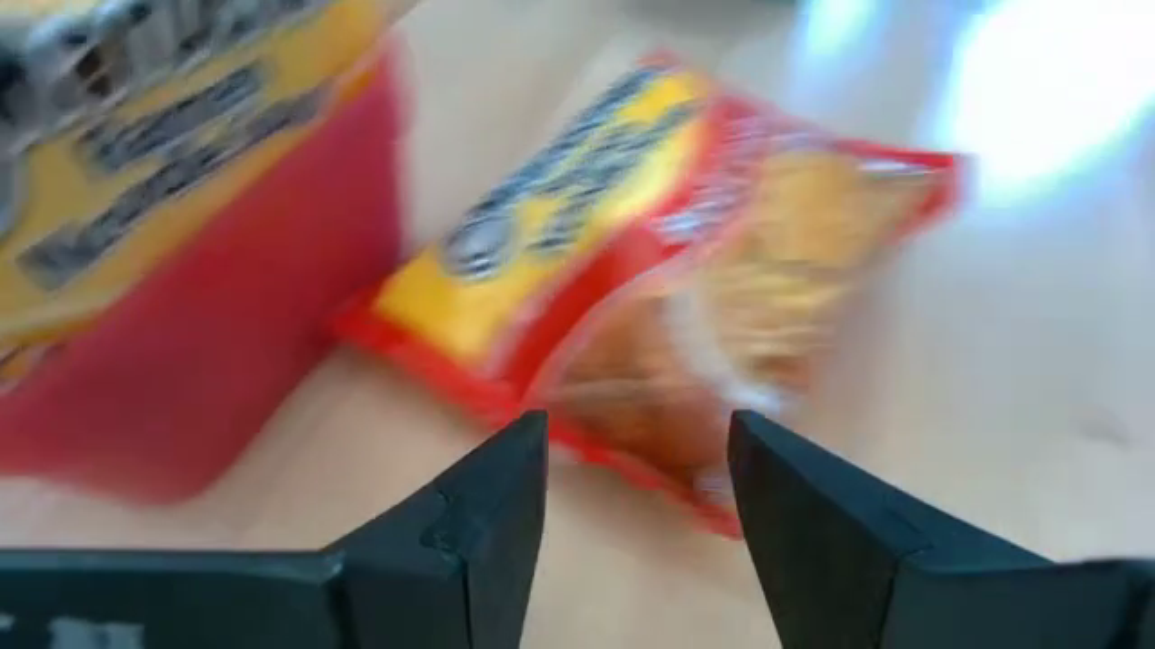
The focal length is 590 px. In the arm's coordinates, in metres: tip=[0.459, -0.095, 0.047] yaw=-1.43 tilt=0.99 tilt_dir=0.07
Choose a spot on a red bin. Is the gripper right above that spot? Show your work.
Red bin: at (199, 343)
Spot straight below the gripper: (603, 520)
Offset right in the image ≈ -0.087 m
Offset up in the image ≈ 0.017 m
Image right, in the arm's axes = (cos(yaw), sin(yaw)) = (cos(-1.43), sin(-1.43)) = (0.140, -0.990)
Image up, in the arm's axes = (-sin(yaw), cos(yaw)) = (0.990, 0.140)
Move = offset right * image right + offset up * image up = -0.087 * (0.140, -0.990) + 0.017 * (0.990, 0.140) = (0.005, 0.089) m
New position = tip + move = (0.459, -0.095) + (0.005, 0.089) = (0.464, -0.006) m
Length of the move = sqrt(0.005^2 + 0.089^2) = 0.089 m
Lined up (within 0.02 m)? 0.089 >= 0.02, so no
